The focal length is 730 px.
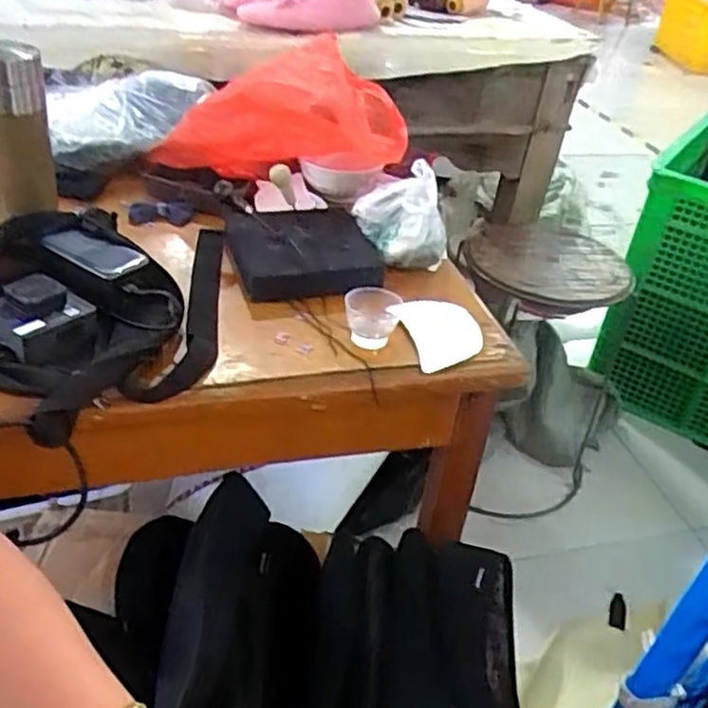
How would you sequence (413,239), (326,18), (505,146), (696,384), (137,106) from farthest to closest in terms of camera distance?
1. (696,384)
2. (505,146)
3. (326,18)
4. (137,106)
5. (413,239)

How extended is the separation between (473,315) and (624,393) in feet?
3.152

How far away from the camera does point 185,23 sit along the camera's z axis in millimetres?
1171

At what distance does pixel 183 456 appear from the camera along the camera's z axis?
702 millimetres

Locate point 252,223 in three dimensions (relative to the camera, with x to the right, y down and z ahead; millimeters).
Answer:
(-116, -150, 838)

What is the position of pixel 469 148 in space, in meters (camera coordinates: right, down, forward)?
(0.217, -0.387, 1.373)

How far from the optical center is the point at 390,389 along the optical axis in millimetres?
692

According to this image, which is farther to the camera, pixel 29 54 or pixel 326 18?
pixel 326 18

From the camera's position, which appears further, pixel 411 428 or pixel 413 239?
pixel 413 239

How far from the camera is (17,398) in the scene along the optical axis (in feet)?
2.009

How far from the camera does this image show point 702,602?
67.7 centimetres

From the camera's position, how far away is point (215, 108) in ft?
3.090

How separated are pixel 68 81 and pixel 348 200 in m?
0.448

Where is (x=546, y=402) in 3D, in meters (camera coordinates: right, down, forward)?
(0.362, 0.092, 1.374)

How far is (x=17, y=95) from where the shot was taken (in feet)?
2.485

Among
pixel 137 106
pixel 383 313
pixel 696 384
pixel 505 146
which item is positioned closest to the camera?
pixel 383 313

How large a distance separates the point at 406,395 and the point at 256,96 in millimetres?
461

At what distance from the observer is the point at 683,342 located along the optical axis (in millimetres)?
1471

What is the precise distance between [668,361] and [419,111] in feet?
2.350

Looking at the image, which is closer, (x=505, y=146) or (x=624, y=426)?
(x=505, y=146)

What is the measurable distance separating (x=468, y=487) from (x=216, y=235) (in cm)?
44.1

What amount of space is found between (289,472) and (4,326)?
53.2cm

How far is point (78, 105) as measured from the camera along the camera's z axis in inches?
39.58
